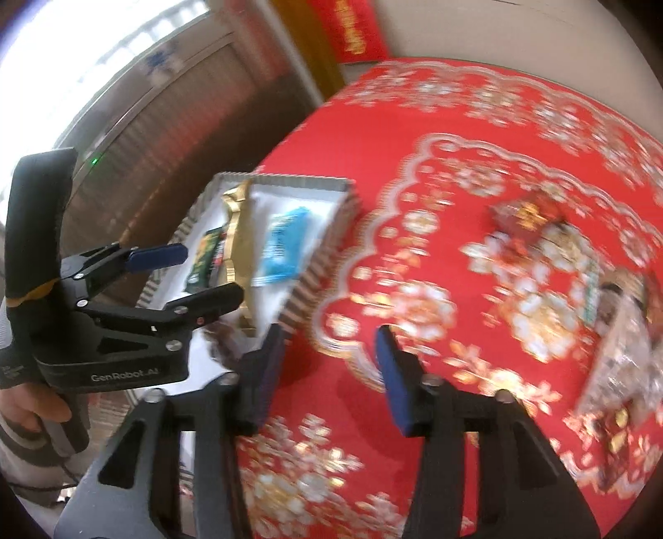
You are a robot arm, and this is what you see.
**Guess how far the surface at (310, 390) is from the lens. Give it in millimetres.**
It's about 185 mm away.

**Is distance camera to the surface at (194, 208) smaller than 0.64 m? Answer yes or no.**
yes

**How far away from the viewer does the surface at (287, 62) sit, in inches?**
The camera is 19.2 in from the surface at (287, 62).

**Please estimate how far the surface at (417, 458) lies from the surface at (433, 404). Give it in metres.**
My estimate is 0.119 m.

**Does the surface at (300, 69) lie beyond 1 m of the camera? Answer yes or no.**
no

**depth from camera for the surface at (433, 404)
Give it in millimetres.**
About 63 mm.

